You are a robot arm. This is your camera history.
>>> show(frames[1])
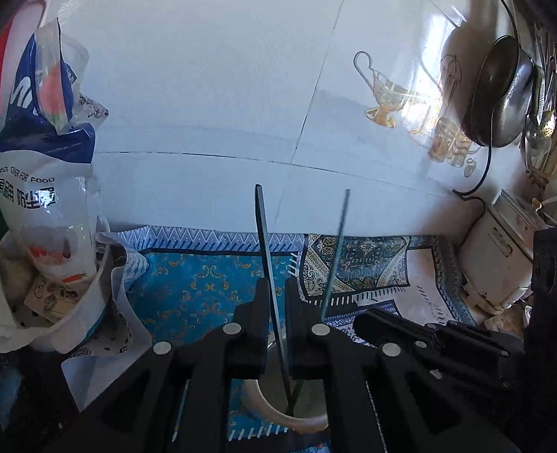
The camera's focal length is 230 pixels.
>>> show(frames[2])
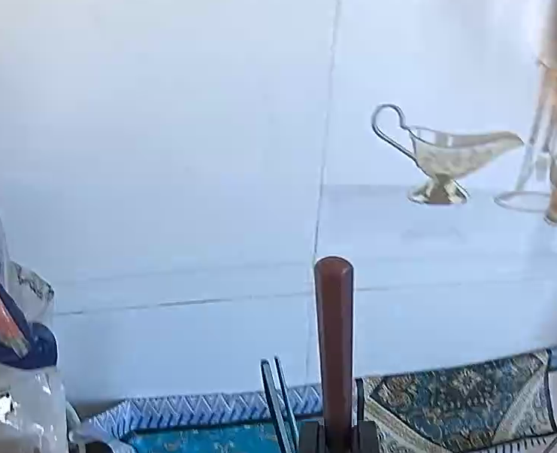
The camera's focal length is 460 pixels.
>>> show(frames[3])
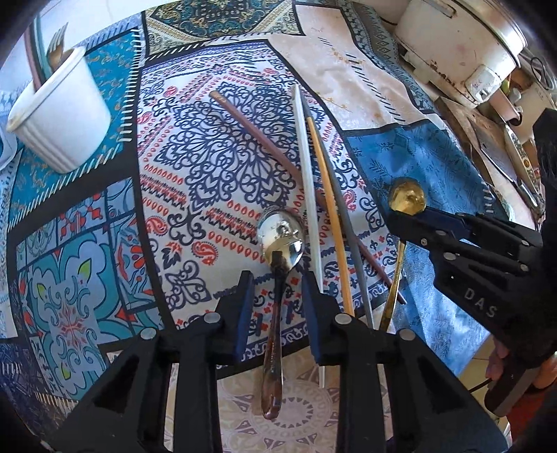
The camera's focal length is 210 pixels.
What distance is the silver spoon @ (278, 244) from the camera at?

12.8cm

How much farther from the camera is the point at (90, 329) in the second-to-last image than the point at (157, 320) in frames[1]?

12.2cm

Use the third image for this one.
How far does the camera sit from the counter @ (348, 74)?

20.9cm

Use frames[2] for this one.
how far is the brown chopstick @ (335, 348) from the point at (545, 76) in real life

33.2cm

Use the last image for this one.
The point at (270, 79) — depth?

18.3cm

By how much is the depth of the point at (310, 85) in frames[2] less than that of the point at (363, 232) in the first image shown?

7.2cm

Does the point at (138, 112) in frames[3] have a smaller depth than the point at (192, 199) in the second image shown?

Yes

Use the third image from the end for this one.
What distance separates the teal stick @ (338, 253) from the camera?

35.6cm

